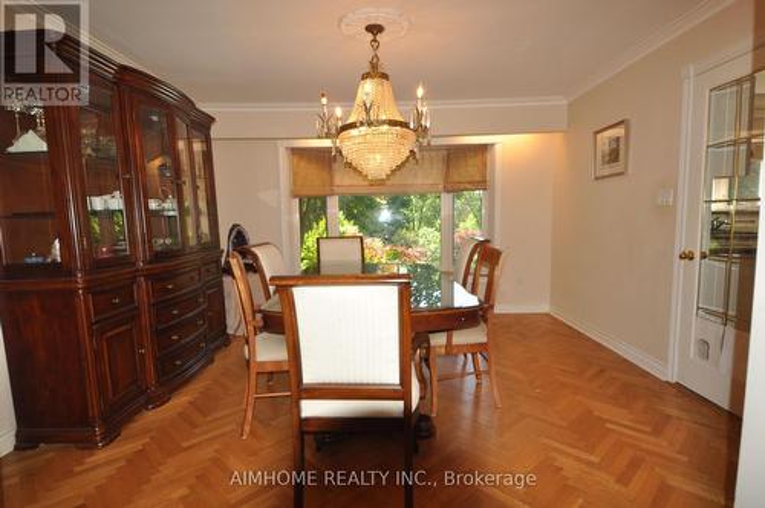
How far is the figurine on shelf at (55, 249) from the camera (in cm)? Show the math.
Opposite edges: (55, 238), (55, 262)
Physical size ≈ 12.3 cm
Size in pixels = 262 - 238 = 24 px
Focal length ≈ 360 px
Distance = focal length * physical size / size in pixels = 360 * 12.3 / 24 = 184.5 cm
